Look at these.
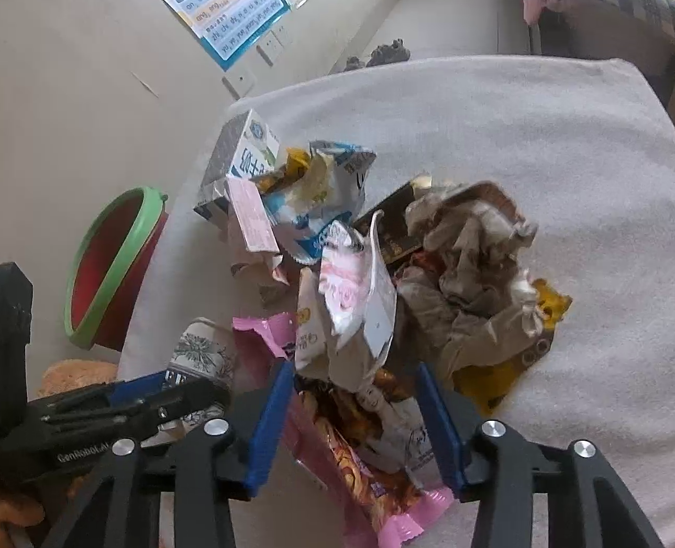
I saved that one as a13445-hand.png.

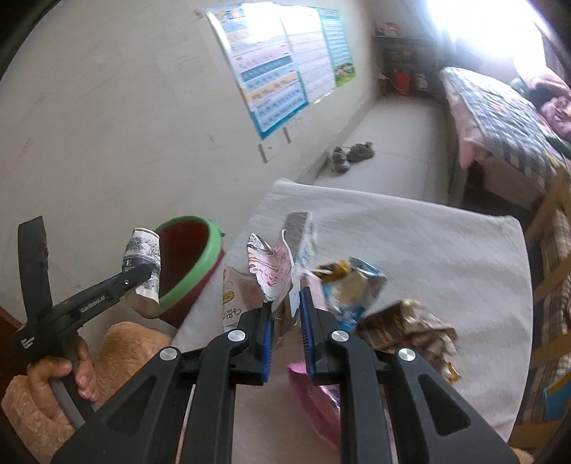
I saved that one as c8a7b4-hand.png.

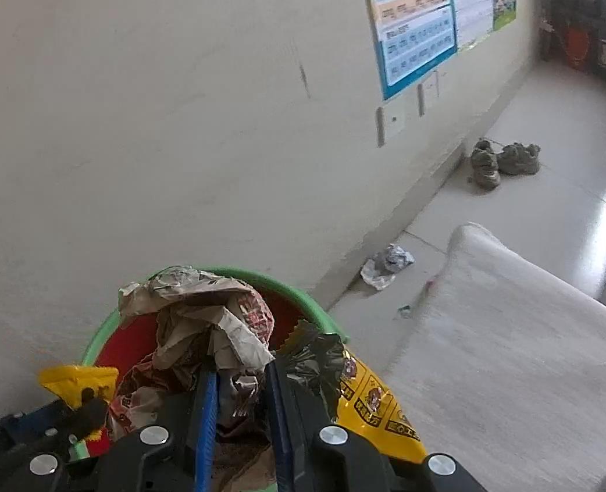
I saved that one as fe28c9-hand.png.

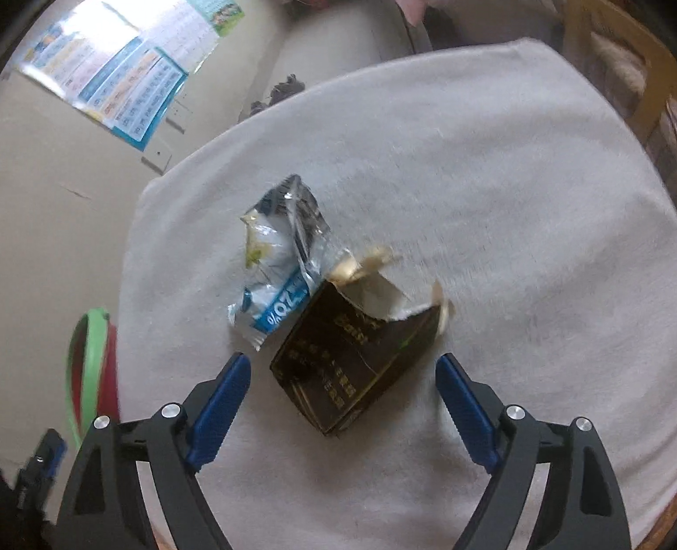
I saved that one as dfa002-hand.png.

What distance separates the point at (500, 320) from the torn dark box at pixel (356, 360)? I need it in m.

About 0.072 meters apart.

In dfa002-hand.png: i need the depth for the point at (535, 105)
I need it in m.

Approximately 0.129 meters.

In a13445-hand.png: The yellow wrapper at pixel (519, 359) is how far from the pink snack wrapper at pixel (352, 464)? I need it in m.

I'd say 0.086 meters.

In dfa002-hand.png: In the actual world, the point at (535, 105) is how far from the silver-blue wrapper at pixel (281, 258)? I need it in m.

0.210 meters or so.

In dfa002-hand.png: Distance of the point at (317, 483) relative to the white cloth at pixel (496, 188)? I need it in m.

I get 0.195 meters.

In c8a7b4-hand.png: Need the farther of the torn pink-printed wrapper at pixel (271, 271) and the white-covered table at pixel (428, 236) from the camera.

The white-covered table is further away.

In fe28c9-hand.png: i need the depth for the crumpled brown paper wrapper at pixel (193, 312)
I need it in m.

It's 0.116 meters away.

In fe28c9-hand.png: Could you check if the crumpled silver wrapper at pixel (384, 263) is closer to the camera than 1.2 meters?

Yes

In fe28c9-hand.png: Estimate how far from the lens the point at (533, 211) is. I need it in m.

0.897 meters, roughly.

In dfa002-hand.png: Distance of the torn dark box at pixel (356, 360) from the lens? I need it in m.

0.112 meters.

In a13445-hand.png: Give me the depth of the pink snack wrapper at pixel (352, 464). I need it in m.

The camera is 0.115 meters from the pink snack wrapper at pixel (352, 464).

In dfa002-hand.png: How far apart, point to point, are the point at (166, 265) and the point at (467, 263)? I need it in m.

roughly 0.247 meters

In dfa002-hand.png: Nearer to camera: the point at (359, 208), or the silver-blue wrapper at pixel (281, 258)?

The closer one is the silver-blue wrapper at pixel (281, 258).

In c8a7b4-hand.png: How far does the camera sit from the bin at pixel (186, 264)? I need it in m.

That's 0.521 meters.

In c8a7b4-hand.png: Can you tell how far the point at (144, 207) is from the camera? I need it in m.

It's about 0.500 meters away.

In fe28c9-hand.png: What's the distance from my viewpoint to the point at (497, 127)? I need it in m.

I'd say 1.182 meters.

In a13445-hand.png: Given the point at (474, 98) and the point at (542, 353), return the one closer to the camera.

The point at (542, 353) is in front.

